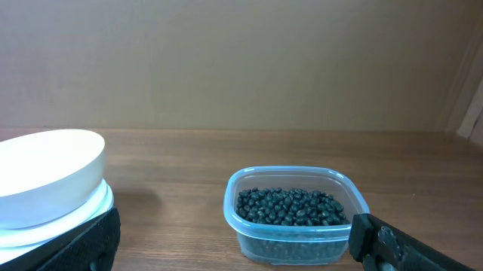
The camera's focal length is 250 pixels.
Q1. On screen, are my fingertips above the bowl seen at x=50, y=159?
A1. no

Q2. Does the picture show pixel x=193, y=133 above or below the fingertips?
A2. above

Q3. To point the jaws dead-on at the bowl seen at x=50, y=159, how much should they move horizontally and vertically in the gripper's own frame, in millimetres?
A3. 298 millimetres left, 122 millimetres down

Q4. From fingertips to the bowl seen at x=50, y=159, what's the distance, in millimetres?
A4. 413 millimetres

